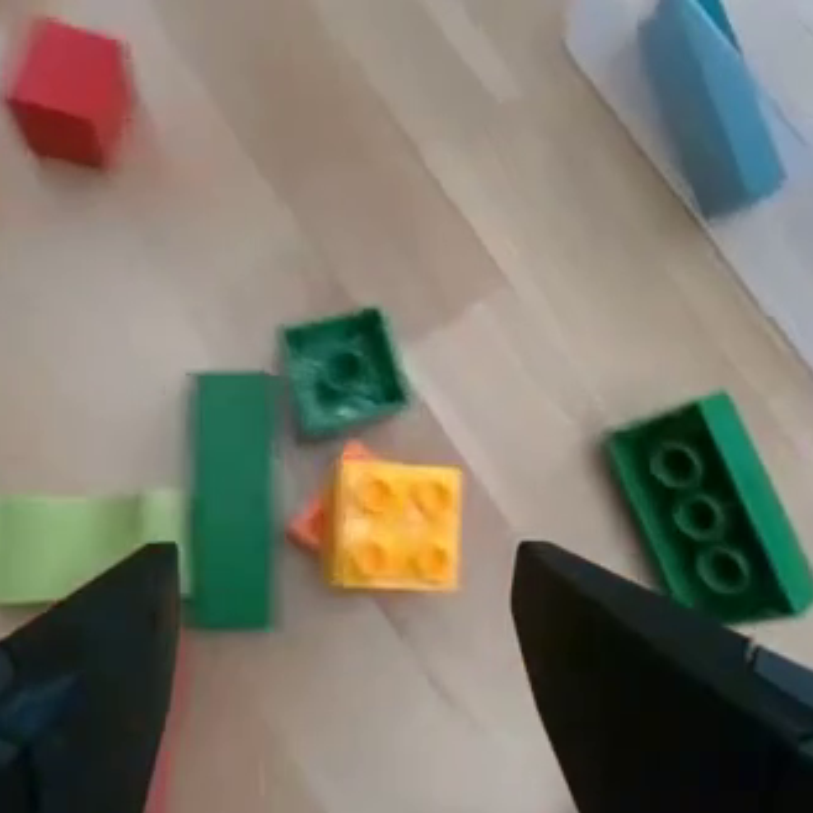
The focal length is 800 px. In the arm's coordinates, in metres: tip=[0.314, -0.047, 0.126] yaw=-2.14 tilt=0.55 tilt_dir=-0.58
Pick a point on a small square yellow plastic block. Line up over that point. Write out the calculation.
Small square yellow plastic block: pixel (391, 552)
Spot straight below the gripper: (322, 596)
Offset right in the picture ≈ 0.015 m
Offset up in the picture ≈ 0.011 m
Picture right, in the arm's axes = (cos(yaw), sin(yaw)) = (cos(-2.14), sin(-2.14)) = (-0.539, -0.842)
Picture up, in the arm's axes = (-sin(yaw), cos(yaw)) = (0.842, -0.539)
Move = offset right × picture right + offset up × picture up = 0.015 × (-0.539, -0.842) + 0.011 × (0.842, -0.539) = (0.001, -0.019) m
New position = tip + move = (0.314, -0.047) + (0.001, -0.019) = (0.315, -0.066) m
Length of the move = √(0.001² + (-0.019)²) = 0.019 m
Already lined up (within 0.02 m)? 0.019 < 0.02, so yes
